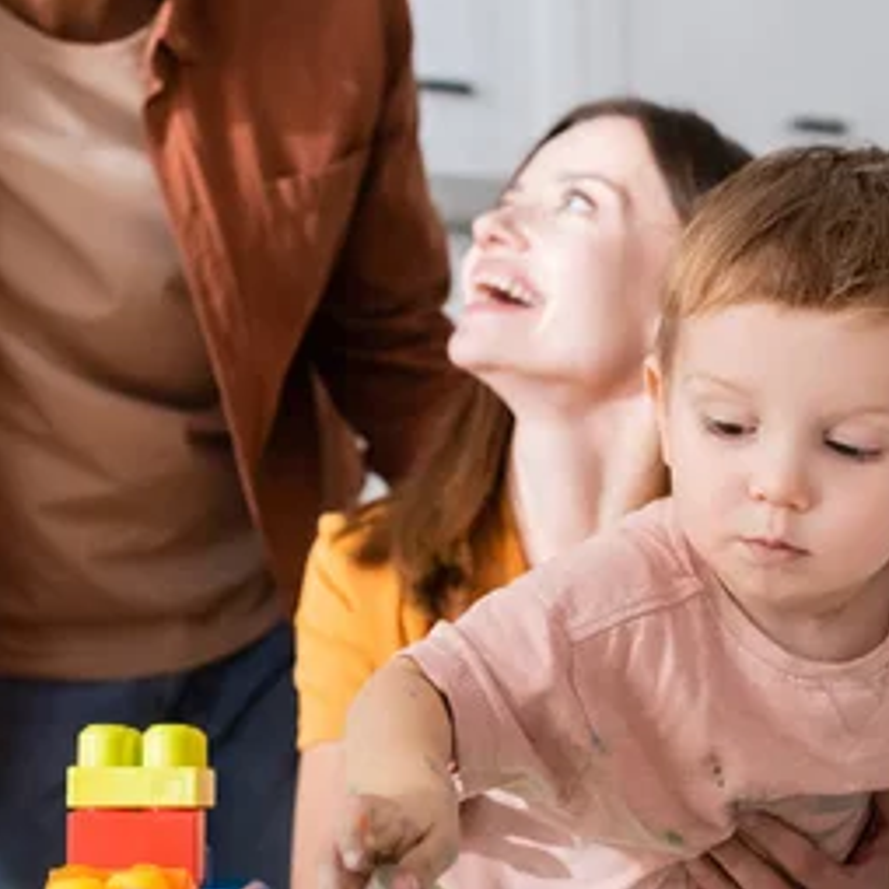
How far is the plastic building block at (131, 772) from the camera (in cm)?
92.9
